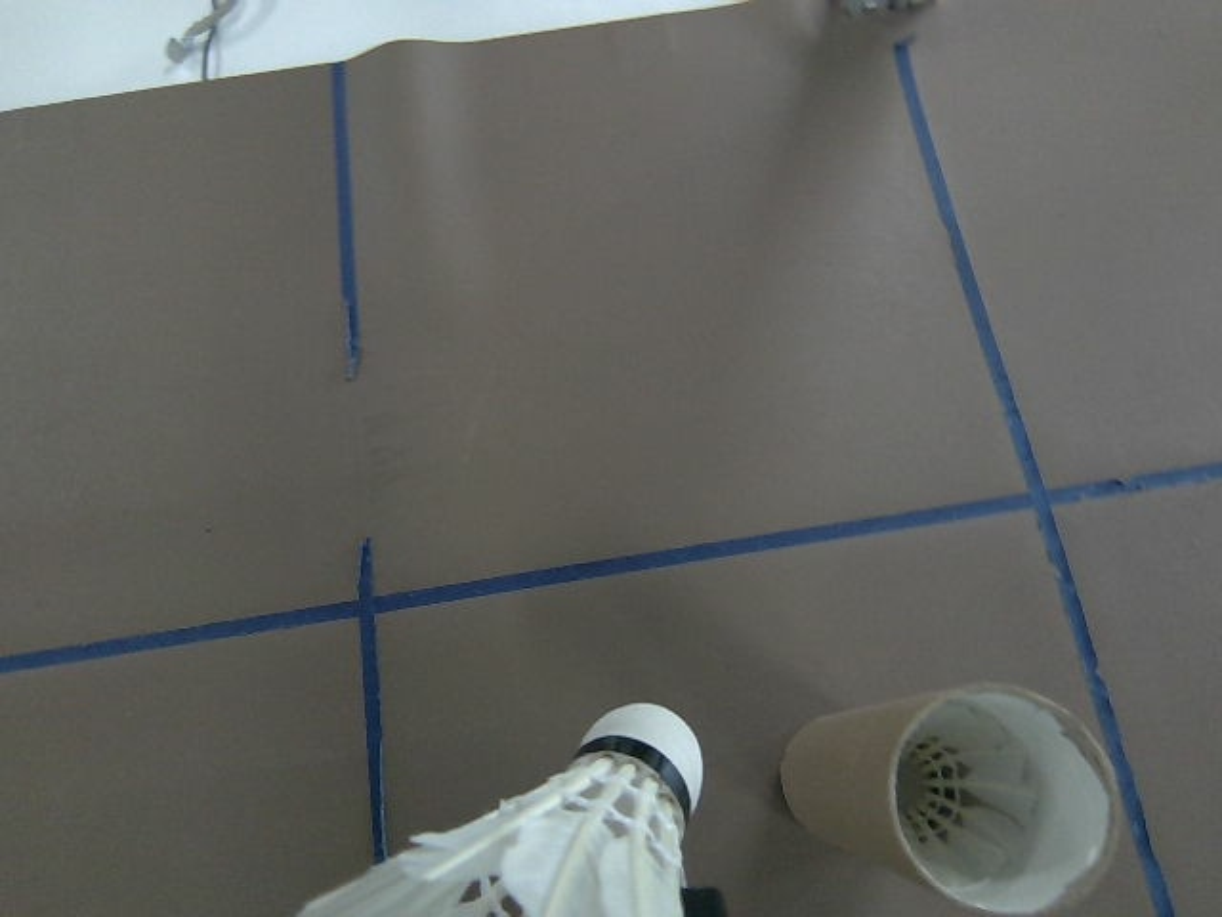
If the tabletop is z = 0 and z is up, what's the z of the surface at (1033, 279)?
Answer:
About 0.0 cm.
